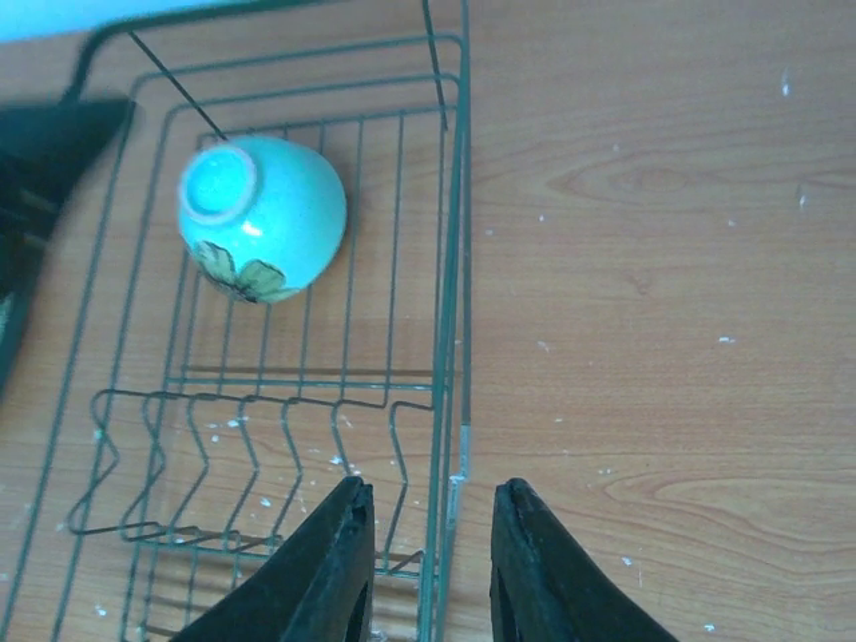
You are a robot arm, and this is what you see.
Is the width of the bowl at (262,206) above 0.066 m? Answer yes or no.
Yes.
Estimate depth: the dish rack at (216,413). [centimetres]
About 36.8 cm.
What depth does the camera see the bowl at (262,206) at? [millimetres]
The camera is 312 mm from the bowl at (262,206).
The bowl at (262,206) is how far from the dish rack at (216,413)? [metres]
They're about 0.154 m apart.
